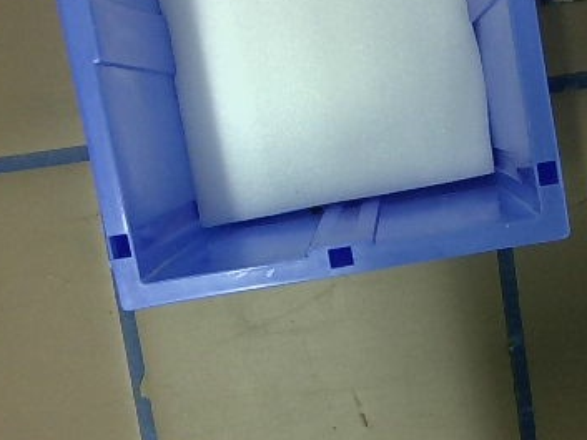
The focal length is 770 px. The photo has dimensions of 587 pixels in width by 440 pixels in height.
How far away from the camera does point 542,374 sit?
50.2cm

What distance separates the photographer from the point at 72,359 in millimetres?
542

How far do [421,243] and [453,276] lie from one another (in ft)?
0.48

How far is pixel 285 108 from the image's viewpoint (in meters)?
0.46

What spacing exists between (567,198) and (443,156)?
94mm

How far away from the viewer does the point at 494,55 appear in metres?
0.39

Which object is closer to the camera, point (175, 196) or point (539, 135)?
point (539, 135)

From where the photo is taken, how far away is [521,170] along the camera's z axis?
377 mm

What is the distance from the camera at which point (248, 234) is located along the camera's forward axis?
45.3 centimetres

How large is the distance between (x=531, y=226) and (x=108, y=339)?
309mm

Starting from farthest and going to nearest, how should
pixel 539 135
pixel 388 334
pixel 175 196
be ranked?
1. pixel 388 334
2. pixel 175 196
3. pixel 539 135

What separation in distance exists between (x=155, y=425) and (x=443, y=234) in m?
0.28

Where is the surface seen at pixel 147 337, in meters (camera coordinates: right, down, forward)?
(-0.097, 0.078, 0.532)

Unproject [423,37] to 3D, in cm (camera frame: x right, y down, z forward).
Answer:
(7.6, -10.7, 44.1)

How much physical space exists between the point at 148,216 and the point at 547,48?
260 mm

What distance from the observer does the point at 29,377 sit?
1.801 feet

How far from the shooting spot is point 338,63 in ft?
1.48

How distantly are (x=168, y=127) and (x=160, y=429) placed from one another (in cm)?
21.8

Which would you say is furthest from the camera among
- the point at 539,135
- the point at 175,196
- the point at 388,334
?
the point at 388,334

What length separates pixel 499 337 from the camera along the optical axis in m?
0.50

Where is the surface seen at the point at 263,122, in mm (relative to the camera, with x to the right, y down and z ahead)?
(-18, -59, 463)

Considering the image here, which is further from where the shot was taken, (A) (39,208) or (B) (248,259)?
(A) (39,208)
